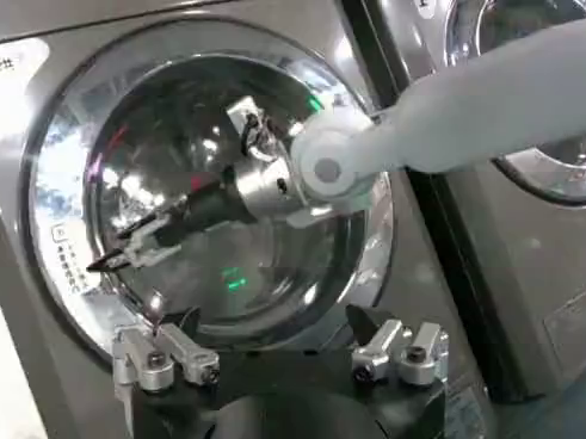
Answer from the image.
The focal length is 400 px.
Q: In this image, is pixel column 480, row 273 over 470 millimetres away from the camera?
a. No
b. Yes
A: b
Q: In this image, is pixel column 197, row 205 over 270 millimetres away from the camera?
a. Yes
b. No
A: a
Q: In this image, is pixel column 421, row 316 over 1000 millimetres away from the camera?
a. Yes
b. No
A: b
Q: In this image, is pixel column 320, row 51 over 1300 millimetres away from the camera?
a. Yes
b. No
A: b
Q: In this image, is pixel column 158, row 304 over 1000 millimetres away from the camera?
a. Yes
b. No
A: b
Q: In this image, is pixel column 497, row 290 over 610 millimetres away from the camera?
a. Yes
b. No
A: a
